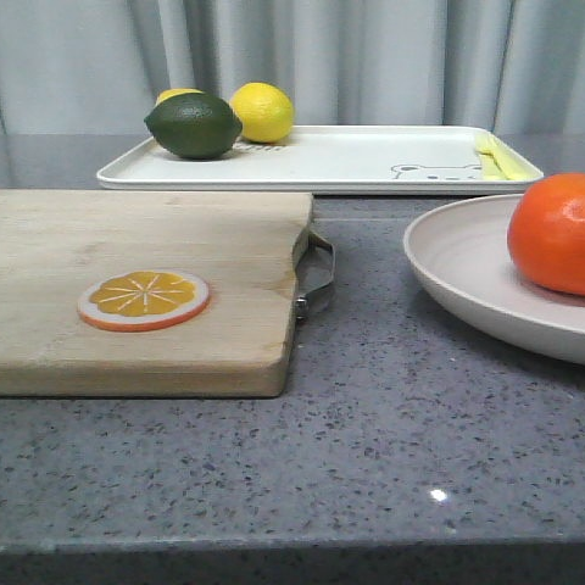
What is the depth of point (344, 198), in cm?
48.8
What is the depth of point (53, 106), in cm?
75.1
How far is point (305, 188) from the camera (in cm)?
48.3
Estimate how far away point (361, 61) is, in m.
0.79
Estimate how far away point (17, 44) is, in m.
0.73
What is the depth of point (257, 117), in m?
0.65
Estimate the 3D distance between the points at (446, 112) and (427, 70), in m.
0.08
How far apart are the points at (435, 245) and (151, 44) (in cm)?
60.0
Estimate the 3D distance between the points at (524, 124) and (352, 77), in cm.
23.5
